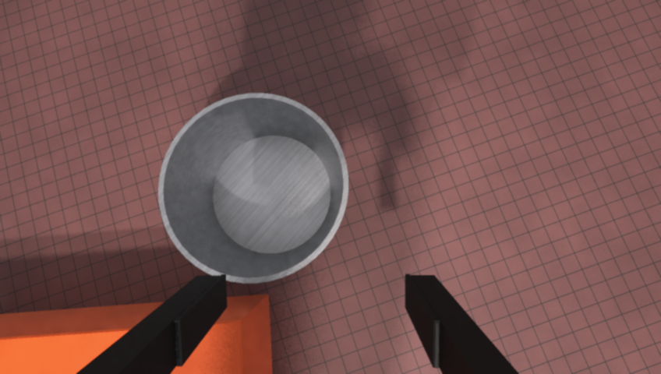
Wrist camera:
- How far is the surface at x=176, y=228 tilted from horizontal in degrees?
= 84
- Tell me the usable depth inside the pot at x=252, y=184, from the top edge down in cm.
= 4.2
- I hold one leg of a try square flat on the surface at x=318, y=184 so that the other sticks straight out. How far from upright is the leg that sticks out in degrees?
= 0
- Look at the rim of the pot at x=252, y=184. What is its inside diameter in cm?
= 9.6
